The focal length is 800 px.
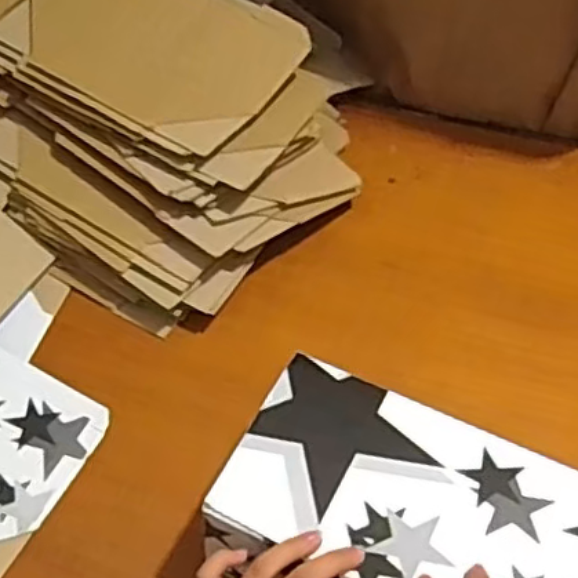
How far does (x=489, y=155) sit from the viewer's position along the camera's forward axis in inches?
35.66

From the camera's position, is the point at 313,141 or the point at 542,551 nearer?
the point at 542,551

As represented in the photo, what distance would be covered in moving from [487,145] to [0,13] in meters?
0.522

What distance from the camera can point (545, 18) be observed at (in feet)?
2.657

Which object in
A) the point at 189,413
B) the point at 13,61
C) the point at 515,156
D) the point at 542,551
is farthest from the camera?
the point at 515,156

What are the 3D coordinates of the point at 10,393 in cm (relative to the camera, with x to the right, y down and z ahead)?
(-23.9, 9.0, 66.7)

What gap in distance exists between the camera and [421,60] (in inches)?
34.94

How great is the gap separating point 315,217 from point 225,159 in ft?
0.369

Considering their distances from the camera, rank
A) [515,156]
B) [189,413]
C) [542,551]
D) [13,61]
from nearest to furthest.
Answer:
[542,551] < [189,413] < [13,61] < [515,156]

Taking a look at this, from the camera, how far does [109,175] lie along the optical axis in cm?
74.2

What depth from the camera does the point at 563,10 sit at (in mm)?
798

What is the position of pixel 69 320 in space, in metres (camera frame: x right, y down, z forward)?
(-0.205, 0.030, 0.737)

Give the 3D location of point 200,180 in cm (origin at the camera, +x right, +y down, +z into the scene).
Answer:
(-7.9, -9.5, 71.6)

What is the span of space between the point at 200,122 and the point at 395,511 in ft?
1.284

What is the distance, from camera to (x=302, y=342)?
73.6 cm

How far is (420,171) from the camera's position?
882 millimetres

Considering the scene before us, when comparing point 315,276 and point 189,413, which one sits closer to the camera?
point 189,413

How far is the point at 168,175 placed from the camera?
718 millimetres

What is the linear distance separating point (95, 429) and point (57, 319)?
0.421 feet

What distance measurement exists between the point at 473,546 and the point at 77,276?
17.36 inches

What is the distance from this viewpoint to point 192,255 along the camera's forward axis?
72.3cm

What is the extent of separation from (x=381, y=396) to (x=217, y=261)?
0.212 meters
